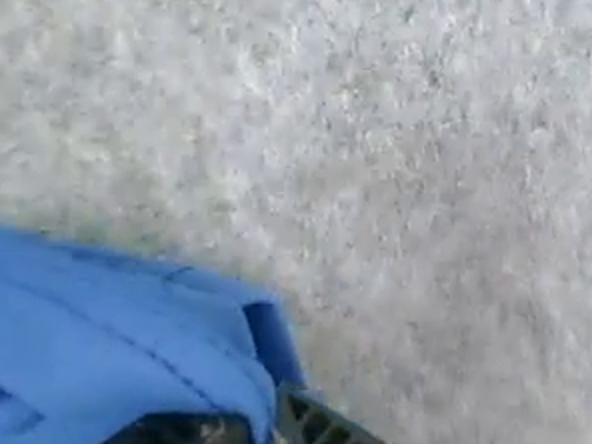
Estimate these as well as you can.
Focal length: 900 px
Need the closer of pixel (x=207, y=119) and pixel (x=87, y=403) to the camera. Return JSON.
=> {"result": "pixel (x=87, y=403)"}
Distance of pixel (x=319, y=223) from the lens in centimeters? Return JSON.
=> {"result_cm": 16.4}
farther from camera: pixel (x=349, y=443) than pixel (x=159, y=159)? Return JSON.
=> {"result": false}
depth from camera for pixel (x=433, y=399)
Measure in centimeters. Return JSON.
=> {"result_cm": 17.2}
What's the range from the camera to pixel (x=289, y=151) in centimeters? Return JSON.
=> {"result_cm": 16.3}
